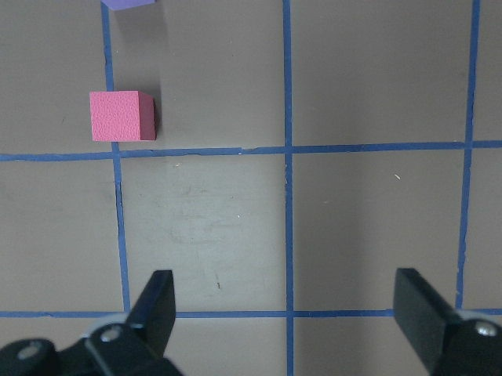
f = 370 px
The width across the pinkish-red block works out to 3.3 inches.
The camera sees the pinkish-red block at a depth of 17.5 inches.
